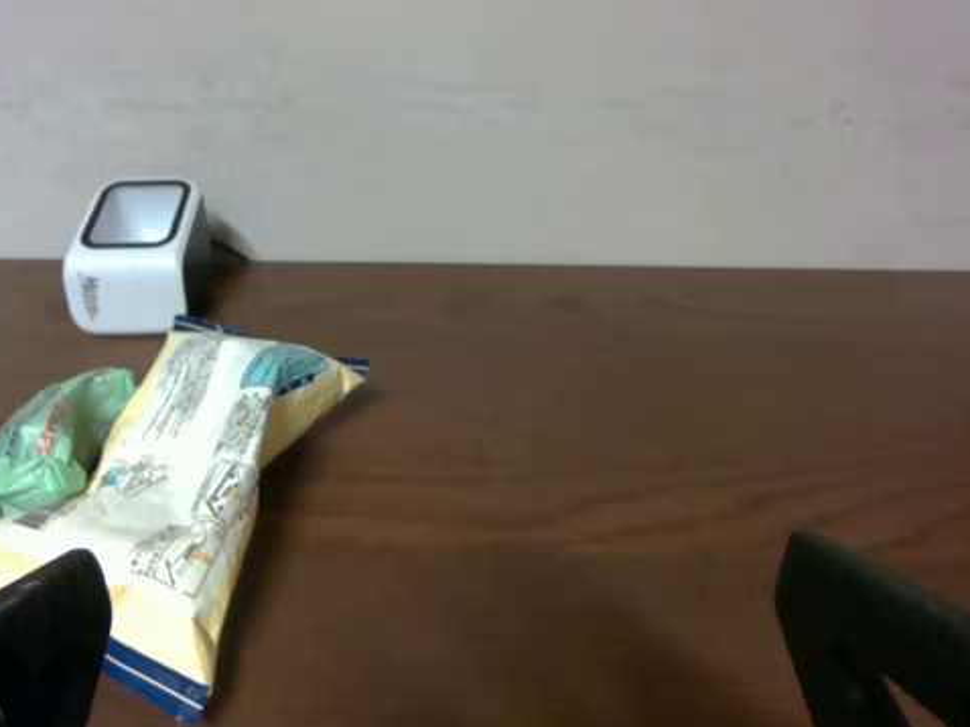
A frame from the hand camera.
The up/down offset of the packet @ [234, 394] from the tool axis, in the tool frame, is 0.079m down.
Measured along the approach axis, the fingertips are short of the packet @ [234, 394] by 0.219m.
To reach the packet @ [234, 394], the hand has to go left.
